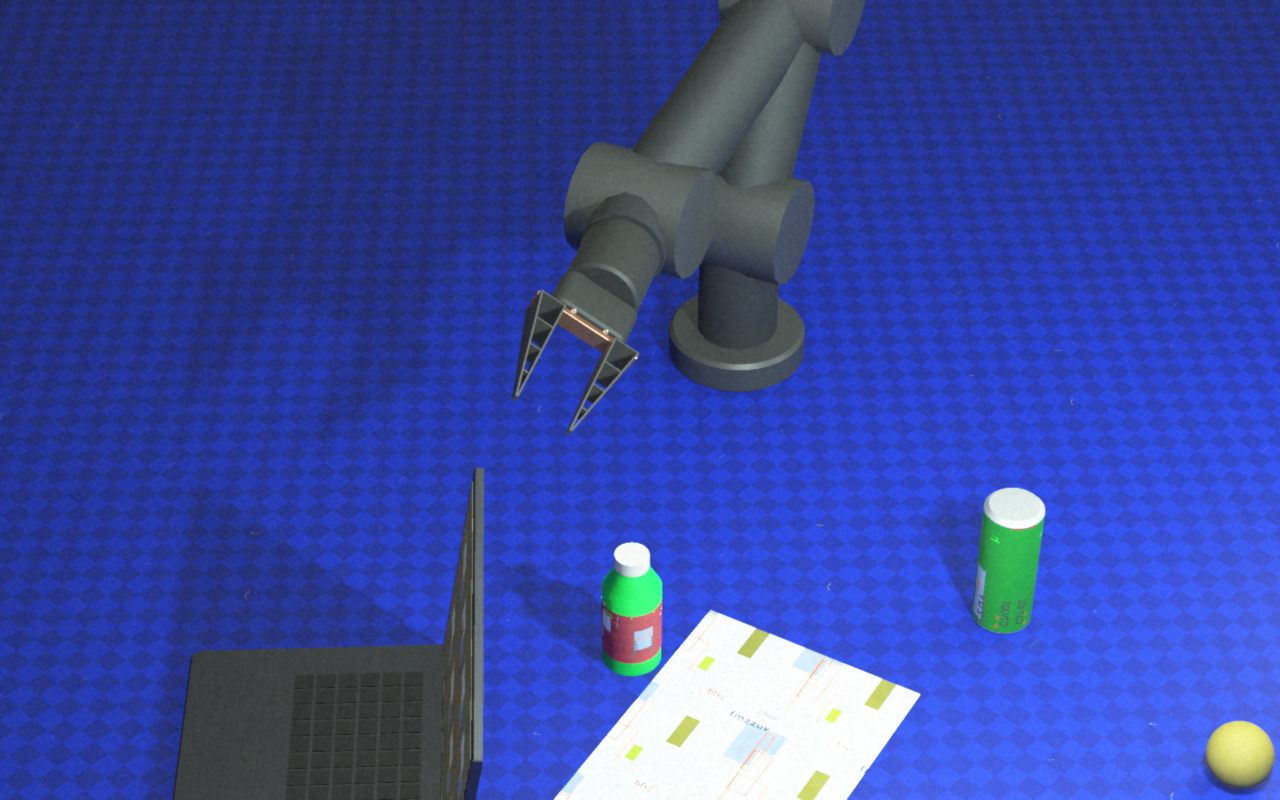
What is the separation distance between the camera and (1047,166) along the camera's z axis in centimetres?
292.2

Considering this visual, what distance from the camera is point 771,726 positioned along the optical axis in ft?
7.329

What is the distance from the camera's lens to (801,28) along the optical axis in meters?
2.466

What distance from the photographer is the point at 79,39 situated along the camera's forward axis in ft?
10.263

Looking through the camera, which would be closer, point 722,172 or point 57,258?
point 722,172

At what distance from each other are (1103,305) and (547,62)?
30.23 inches

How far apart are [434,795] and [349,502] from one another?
1.313 feet

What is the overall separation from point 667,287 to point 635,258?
15.96 inches

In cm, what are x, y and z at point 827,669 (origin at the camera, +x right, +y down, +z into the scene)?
(16.6, 23.8, 228.9)

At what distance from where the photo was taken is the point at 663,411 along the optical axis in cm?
257.3

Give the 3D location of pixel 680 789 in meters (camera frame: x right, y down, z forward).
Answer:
(0.034, 0.327, 2.176)

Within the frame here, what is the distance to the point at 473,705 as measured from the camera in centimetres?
195.3

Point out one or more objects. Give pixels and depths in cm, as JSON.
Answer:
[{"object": "bottle", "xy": [631, 613], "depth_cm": 223.5}, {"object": "can", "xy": [1008, 560], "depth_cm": 226.6}]

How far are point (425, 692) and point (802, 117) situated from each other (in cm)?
68.1

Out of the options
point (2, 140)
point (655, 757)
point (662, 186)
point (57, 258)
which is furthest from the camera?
point (2, 140)

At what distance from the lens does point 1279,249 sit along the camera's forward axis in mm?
2797

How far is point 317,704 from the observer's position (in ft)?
7.334

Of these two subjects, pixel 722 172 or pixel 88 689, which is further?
pixel 722 172
